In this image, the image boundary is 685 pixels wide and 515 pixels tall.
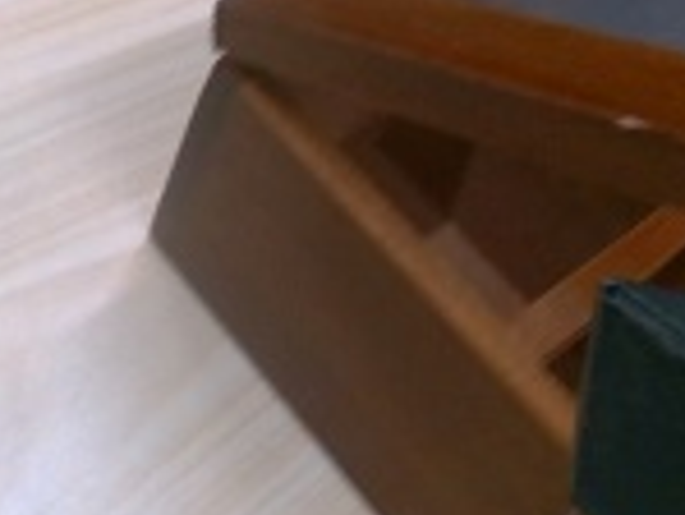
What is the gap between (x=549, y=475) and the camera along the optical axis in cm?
15.2

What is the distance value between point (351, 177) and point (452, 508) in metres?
0.06

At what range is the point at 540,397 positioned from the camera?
0.15 meters

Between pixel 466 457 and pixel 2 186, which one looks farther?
pixel 2 186

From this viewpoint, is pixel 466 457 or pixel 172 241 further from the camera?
pixel 172 241

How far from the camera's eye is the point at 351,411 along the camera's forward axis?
0.18m

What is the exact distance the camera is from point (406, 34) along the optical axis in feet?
0.53

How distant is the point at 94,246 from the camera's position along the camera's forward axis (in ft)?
0.65

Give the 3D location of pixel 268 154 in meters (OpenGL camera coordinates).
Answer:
(-0.013, 0.017, -0.170)

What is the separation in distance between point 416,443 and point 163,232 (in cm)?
6.6

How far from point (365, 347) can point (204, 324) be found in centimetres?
4.1

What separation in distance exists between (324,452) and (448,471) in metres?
0.03

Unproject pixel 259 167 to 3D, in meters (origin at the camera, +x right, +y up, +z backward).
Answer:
(-0.015, 0.015, -0.173)

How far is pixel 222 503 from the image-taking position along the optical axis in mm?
178

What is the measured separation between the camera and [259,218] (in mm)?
178

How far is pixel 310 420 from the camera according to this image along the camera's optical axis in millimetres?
190
